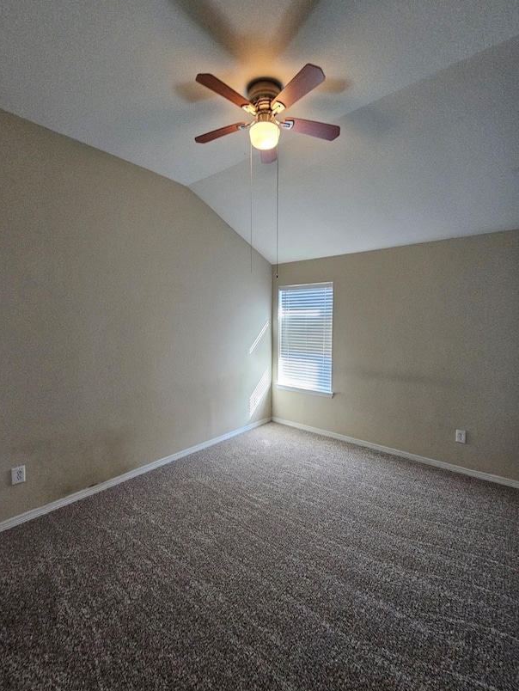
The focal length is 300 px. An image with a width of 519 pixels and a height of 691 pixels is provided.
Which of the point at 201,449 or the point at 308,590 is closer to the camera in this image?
the point at 308,590

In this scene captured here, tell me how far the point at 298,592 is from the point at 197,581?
58cm

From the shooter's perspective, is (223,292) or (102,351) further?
(223,292)

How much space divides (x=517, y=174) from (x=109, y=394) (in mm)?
3748

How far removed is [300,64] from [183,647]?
307 cm

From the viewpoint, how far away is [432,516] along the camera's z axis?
95.3 inches

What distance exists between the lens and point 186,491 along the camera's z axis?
2751 mm

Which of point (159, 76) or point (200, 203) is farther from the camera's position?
point (200, 203)

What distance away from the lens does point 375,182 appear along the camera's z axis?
8.69 ft

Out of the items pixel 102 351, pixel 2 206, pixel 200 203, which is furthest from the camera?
pixel 200 203

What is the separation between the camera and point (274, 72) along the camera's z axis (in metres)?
1.77

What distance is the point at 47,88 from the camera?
190 centimetres

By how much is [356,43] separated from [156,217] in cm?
215

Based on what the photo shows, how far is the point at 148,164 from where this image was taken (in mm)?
2834

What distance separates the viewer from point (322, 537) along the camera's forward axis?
7.14ft

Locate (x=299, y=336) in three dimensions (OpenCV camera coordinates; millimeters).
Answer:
(568, -137, 4357)

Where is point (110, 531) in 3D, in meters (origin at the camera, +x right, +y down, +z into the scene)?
(-1.08, 1.34, 2.22)

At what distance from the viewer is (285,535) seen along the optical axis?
2.19 metres

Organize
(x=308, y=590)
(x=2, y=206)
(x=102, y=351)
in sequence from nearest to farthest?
(x=308, y=590) < (x=2, y=206) < (x=102, y=351)

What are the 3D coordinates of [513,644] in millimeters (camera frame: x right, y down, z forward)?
(1191, 1399, 1471)

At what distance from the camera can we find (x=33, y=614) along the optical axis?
1583mm

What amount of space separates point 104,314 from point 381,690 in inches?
114

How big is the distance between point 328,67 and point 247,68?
0.47 meters
